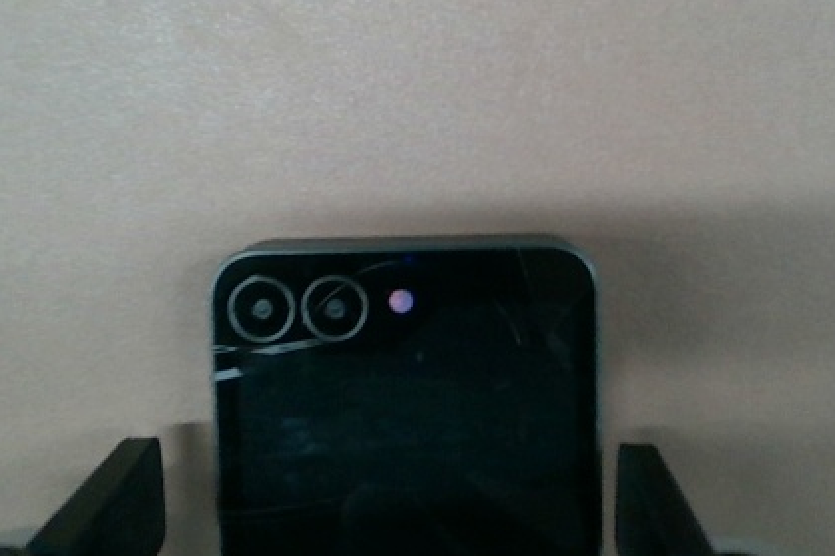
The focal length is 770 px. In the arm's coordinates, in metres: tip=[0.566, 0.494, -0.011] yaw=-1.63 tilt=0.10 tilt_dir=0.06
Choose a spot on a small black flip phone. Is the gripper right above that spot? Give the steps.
Small black flip phone: pixel (405, 441)
Going straight down, the gripper lands at: (396, 462)
Error right in the picture ≈ 0.003 m
Error up in the picture ≈ 0.013 m
Picture right, in the arm's axes = (cos(yaw), sin(yaw)) = (cos(-1.63), sin(-1.63)) = (-0.059, -0.998)
Picture up, in the arm's axes = (-sin(yaw), cos(yaw)) = (0.998, -0.059)
Move = error right · picture right + error up · picture up = 0.003 · (-0.059, -0.998) + 0.013 · (0.998, -0.059) = (0.013, -0.004) m
Target = tip + move = (0.566, 0.494) + (0.013, -0.004) = (0.579, 0.490) m
Distance to move = √(0.013² + (-0.004)²) = 0.014 m
Lined up (within 0.02 m)? 0.014 < 0.02, so yes
